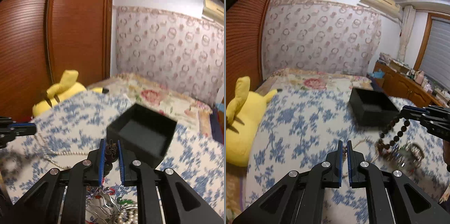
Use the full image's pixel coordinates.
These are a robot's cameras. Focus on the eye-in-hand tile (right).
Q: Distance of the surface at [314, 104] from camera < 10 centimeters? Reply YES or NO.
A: NO
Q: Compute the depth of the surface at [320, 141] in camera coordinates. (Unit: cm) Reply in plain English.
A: The camera sees the surface at [320, 141] at a depth of 22.3 centimeters.
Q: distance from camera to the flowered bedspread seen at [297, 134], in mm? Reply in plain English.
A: Along the camera's viewing axis, the flowered bedspread seen at [297, 134] is 226 millimeters out.
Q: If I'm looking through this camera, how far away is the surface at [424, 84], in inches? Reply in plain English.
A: The surface at [424, 84] appears at a camera distance of 48.9 inches.
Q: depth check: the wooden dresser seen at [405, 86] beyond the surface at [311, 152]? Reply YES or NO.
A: YES
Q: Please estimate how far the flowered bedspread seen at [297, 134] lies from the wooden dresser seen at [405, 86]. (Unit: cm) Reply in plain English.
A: A string stretched from the flowered bedspread seen at [297, 134] to the wooden dresser seen at [405, 86] would measure 172.6 centimeters.
